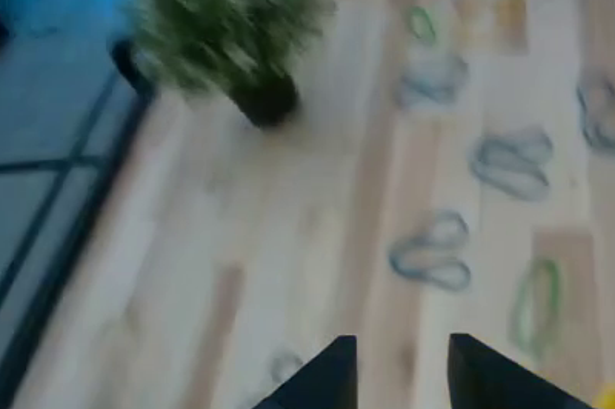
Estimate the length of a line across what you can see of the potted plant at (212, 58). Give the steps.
True size ≈ 15.2 cm
Edges: (137, 58), (292, 58)
Size in pixels = 292 - 137 = 155 px
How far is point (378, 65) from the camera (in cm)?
58.4
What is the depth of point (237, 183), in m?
0.552
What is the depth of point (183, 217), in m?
0.550
